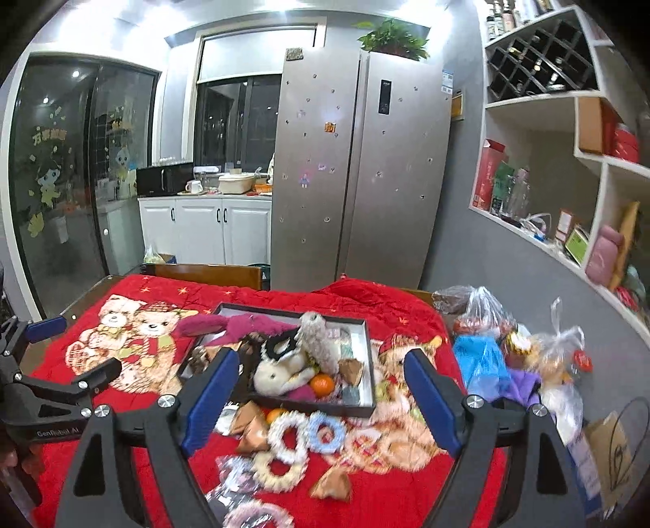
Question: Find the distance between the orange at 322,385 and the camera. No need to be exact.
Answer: 0.36 m

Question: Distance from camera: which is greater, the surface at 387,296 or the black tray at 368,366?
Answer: The surface at 387,296

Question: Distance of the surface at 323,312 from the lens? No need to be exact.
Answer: 0.57 m

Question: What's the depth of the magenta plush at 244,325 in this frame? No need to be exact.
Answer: 0.41 m

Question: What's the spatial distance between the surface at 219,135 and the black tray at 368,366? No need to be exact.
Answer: 2.32 m

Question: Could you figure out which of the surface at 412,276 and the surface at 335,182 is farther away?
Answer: The surface at 412,276

